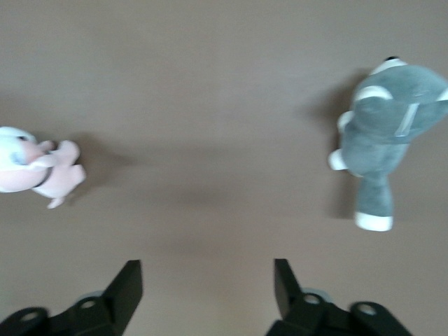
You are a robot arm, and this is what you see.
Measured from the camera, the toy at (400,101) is 353 mm away.
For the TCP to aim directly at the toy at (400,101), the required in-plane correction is 243 mm right and 126 mm up.
